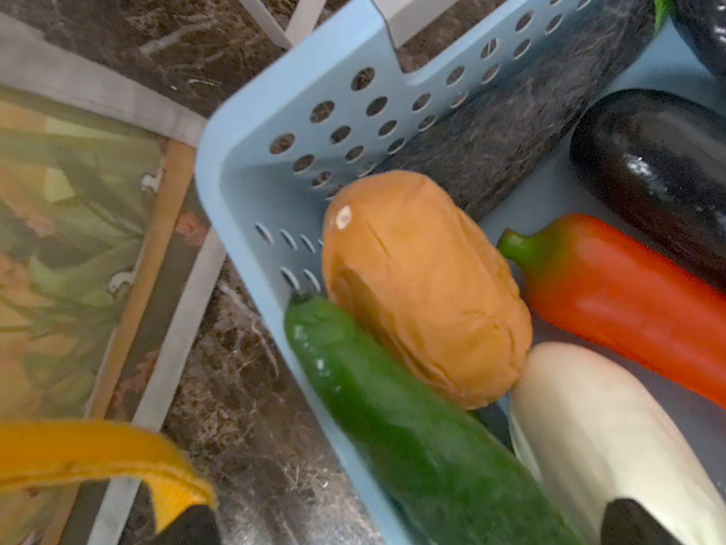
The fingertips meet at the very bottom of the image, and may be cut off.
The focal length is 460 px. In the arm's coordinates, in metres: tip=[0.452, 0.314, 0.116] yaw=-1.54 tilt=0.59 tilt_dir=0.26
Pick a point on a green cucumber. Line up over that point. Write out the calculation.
Green cucumber: pixel (431, 462)
Spot straight below the gripper: (412, 510)
Error right in the picture ≈ 0.005 m
Error up in the picture ≈ 0.011 m
Picture right, in the arm's axes = (cos(yaw), sin(yaw)) = (cos(-1.54), sin(-1.54)) = (0.031, -1.000)
Picture up, in the arm's axes = (-sin(yaw), cos(yaw)) = (1.000, 0.031)
Move = error right × picture right + error up × picture up = 0.005 × (0.031, -1.000) + 0.011 × (1.000, 0.031) = (0.011, -0.005) m
Target = tip + move = (0.452, 0.314) + (0.011, -0.005) = (0.463, 0.309) m
Distance to move = √(0.011² + (-0.005)²) = 0.012 m
Lined up before the move (within 0.02 m)? 0.012 < 0.02, so yes
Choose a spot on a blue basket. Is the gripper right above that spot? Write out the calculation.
Blue basket: pixel (268, 145)
Spot straight below the gripper: (412, 510)
Error right in the picture ≈ -0.043 m
Error up in the picture ≈ 0.087 m
Picture right, in the arm's axes = (cos(yaw), sin(yaw)) = (cos(-1.54), sin(-1.54)) = (0.031, -1.000)
Picture up, in the arm's axes = (-sin(yaw), cos(yaw)) = (1.000, 0.031)
Move = error right × picture right + error up × picture up = -0.043 × (0.031, -1.000) + 0.087 × (1.000, 0.031) = (0.086, 0.046) m
Target = tip + move = (0.452, 0.314) + (0.086, 0.046) = (0.538, 0.360) m
Distance to move = √(0.086² + 0.046²) = 0.098 m
Lined up (within 0.02 m)? 0.098 ≥ 0.02, so no
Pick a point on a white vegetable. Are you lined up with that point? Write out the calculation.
White vegetable: pixel (606, 427)
Spot straight below the gripper: (412, 510)
Error right in the picture ≈ 0.053 m
Error up in the picture ≈ 0.010 m
Picture right, in the arm's axes = (cos(yaw), sin(yaw)) = (cos(-1.54), sin(-1.54)) = (0.031, -1.000)
Picture up, in the arm's axes = (-sin(yaw), cos(yaw)) = (1.000, 0.031)
Move = error right × picture right + error up × picture up = 0.053 × (0.031, -1.000) + 0.010 × (1.000, 0.031) = (0.012, -0.053) m
Target = tip + move = (0.452, 0.314) + (0.012, -0.053) = (0.464, 0.261) m
Distance to move = √(0.012² + (-0.053)²) = 0.054 m
Lined up (within 0.02 m)? 0.054 ≥ 0.02, so no
